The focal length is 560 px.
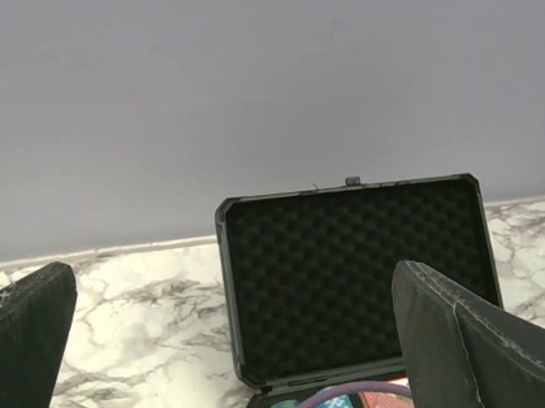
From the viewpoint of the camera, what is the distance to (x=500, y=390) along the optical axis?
0.286 ft

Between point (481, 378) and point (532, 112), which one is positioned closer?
point (481, 378)

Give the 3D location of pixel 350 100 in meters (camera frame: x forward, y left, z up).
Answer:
(0.754, -0.104, 0.138)

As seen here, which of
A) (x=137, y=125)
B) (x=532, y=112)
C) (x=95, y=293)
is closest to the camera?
(x=137, y=125)

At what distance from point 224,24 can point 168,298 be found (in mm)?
360

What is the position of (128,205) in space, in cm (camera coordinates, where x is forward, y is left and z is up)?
(77.2, 19.9, -0.2)

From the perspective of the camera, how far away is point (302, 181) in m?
0.830

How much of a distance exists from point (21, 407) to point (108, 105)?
590mm

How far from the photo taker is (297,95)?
2.378ft

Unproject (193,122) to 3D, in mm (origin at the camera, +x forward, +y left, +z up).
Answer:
(711, 101, 103)

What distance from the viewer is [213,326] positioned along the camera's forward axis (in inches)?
28.54

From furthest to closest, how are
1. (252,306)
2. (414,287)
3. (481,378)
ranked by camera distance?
(252,306), (414,287), (481,378)

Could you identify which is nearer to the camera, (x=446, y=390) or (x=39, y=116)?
(x=446, y=390)

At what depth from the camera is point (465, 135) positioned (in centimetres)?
85.7

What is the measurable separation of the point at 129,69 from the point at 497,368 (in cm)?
61.3

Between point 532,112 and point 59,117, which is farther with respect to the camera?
point 532,112

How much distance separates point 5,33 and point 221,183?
333mm

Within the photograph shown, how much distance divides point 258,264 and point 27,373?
1.743 feet

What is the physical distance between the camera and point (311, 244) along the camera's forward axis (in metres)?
0.666

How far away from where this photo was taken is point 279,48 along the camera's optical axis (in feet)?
2.208

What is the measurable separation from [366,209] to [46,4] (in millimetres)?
421

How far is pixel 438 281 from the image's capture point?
4.92 inches

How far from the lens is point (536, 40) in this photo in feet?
2.532
